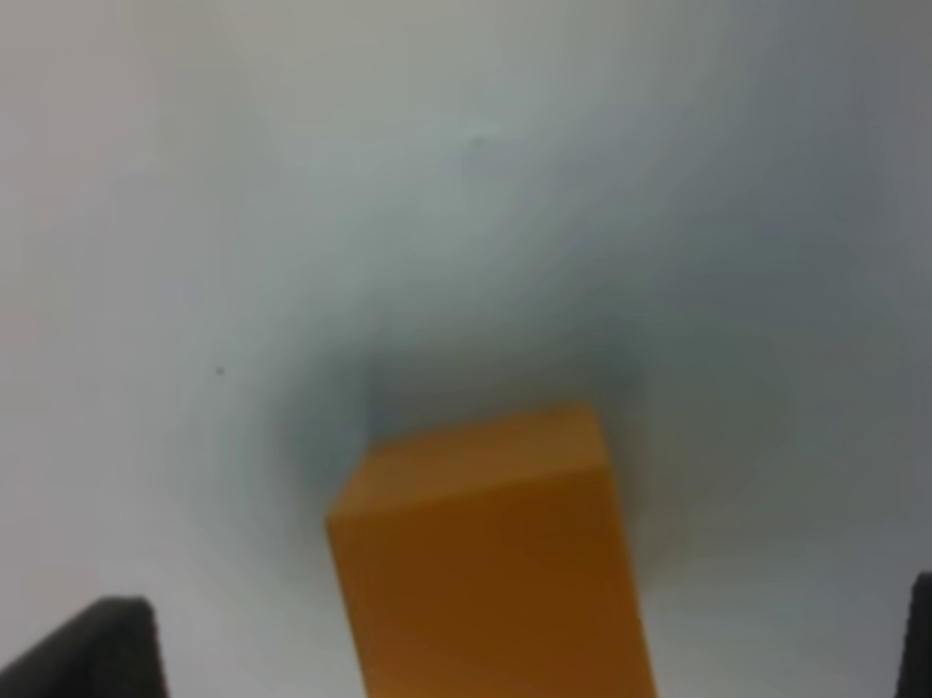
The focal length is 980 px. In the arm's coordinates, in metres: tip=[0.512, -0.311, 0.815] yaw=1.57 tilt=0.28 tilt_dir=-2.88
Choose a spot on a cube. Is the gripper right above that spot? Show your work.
Cube: pixel (495, 589)
Going straight down, the gripper lands at: (511, 612)
Offset right in the image ≈ -0.002 m
Offset up in the image ≈ 0.003 m
Image right, in the arm's axes = (cos(yaw), sin(yaw)) = (cos(1.57), sin(1.57)) = (0.001, 1.000)
Image up, in the arm's axes = (-sin(yaw), cos(yaw)) = (-1.000, 0.001)
Move = offset right · image right + offset up · image up = -0.002 · (0.001, 1.000) + 0.003 · (-1.000, 0.001) = (-0.003, -0.002) m
Goal = tip + move = (0.512, -0.311) + (-0.003, -0.002) = (0.509, -0.313) m
Distance to move = √((-0.003)² + (-0.002)²) = 0.004 m
Lined up (within 0.02 m)? 0.004 < 0.02, so yes
